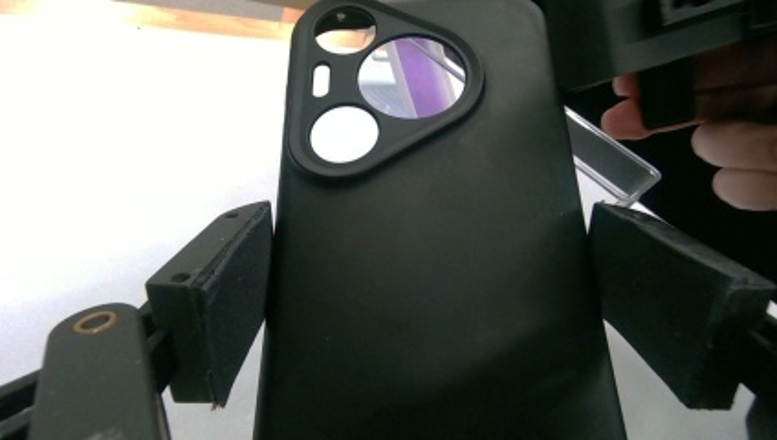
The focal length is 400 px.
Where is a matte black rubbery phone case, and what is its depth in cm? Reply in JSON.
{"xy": [435, 341], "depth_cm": 8.8}
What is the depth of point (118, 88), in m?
0.256
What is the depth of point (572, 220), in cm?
9.5
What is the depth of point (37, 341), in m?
0.139
